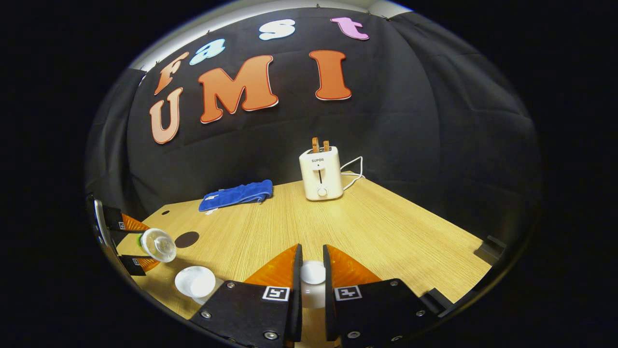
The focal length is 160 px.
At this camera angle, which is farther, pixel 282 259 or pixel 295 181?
pixel 295 181

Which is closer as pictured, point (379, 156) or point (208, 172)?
point (208, 172)

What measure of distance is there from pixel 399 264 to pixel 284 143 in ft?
2.08

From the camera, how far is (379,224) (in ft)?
1.01

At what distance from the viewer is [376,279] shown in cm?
7.8

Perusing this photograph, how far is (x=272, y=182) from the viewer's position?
0.73m

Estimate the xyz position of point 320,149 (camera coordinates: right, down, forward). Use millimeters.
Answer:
(47, -125, 581)

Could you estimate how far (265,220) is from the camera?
42.2 cm

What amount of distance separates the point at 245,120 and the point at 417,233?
2.396 feet

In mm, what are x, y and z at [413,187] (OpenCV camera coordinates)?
(541, 53, 664)

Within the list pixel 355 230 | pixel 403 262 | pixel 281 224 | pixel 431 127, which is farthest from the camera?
pixel 431 127

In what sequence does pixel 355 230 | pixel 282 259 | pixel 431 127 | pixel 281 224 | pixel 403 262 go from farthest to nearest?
1. pixel 431 127
2. pixel 281 224
3. pixel 355 230
4. pixel 403 262
5. pixel 282 259

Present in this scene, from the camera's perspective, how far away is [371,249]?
236 millimetres

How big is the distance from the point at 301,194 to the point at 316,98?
469 millimetres

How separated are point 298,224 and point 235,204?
34.2 centimetres

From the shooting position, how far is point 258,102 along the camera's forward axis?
0.56 meters

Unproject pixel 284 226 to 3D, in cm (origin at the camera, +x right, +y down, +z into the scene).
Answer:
(-6.2, 14.3, 37.7)

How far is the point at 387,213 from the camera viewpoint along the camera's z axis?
345mm

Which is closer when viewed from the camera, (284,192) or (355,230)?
(355,230)

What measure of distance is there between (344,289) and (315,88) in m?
0.72

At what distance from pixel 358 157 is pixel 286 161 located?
1.186 feet

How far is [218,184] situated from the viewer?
682 mm

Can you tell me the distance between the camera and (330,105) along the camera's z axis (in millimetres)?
612
